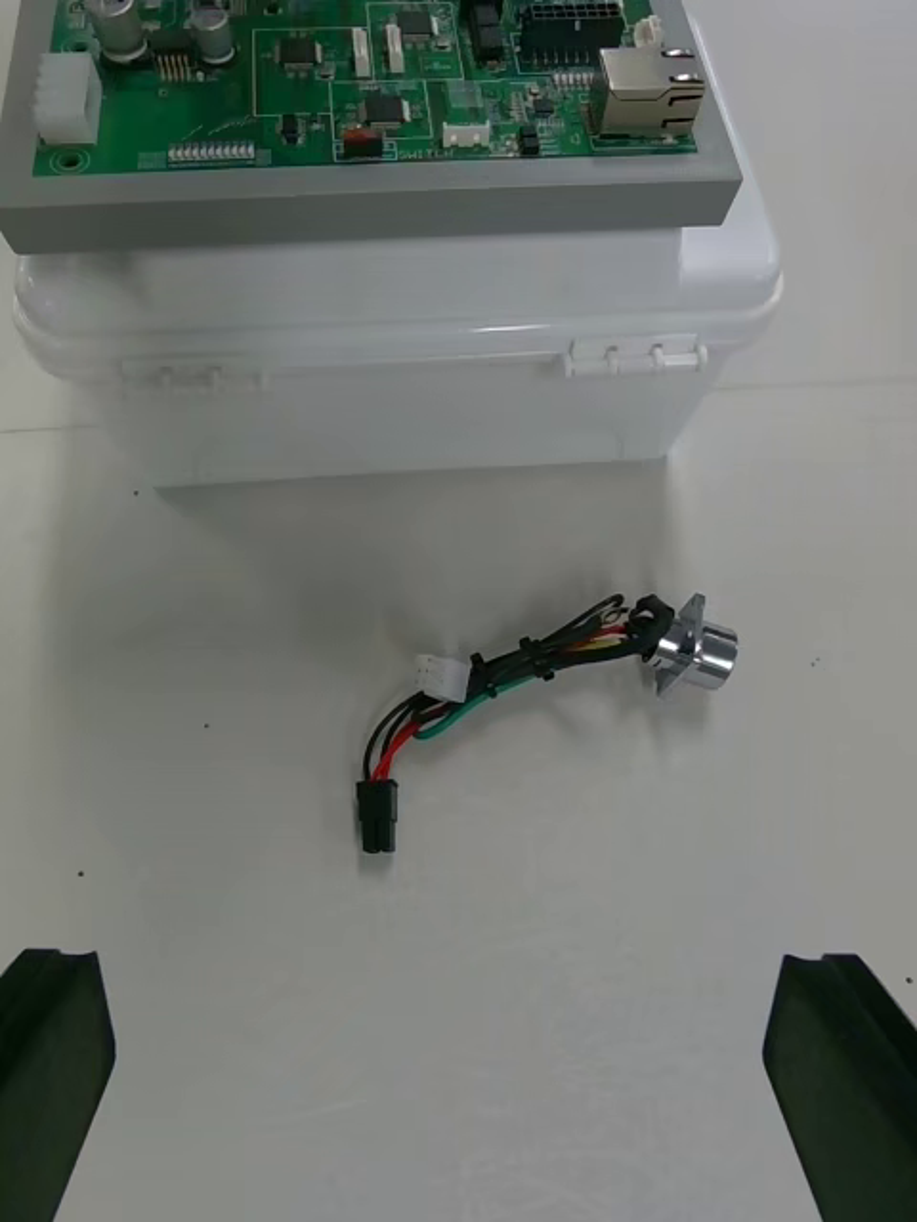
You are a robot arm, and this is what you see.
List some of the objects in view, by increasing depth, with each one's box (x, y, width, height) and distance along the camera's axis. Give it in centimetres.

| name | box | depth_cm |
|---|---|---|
| green circuit board | [34, 0, 661, 176] | 20.0 |
| white plastic box | [15, 141, 766, 346] | 24.7 |
| wire harness with connector | [357, 594, 380, 259] | 28.2 |

